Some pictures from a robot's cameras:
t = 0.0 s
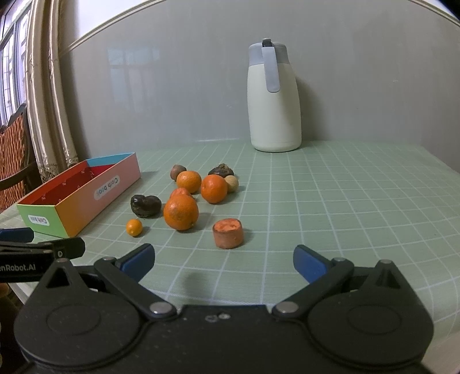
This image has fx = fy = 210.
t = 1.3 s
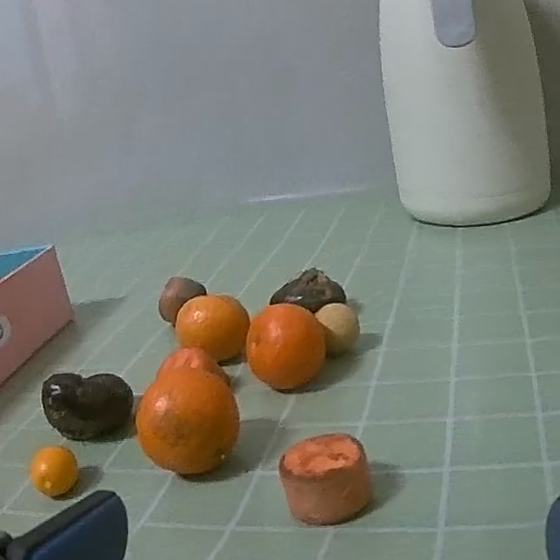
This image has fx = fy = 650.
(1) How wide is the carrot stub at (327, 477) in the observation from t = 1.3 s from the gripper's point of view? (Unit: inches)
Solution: 1.1 inches
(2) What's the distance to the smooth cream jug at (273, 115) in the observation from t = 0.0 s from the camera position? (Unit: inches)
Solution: 17.3 inches
